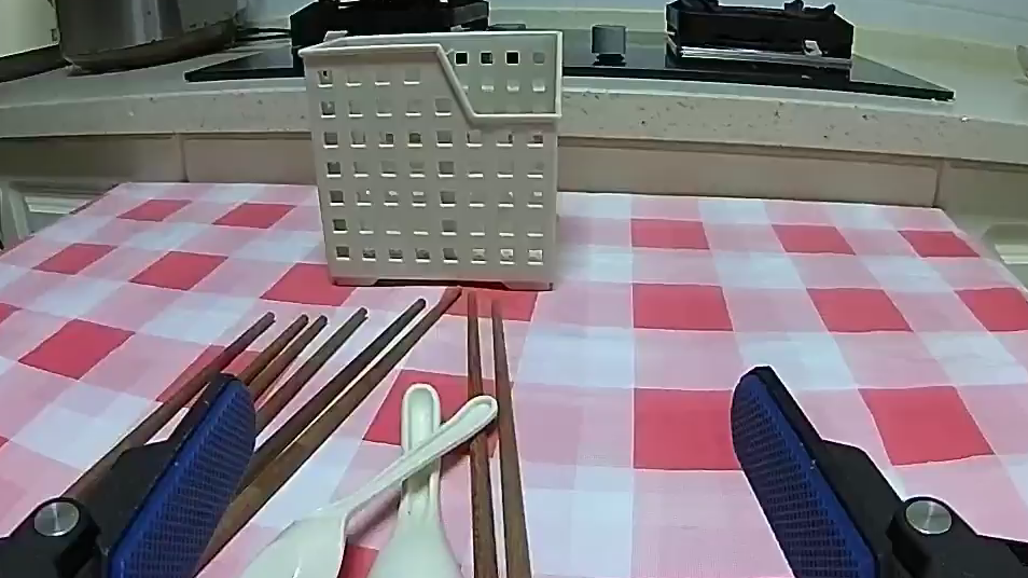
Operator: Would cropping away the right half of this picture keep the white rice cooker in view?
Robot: yes
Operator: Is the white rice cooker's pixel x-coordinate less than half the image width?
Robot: yes
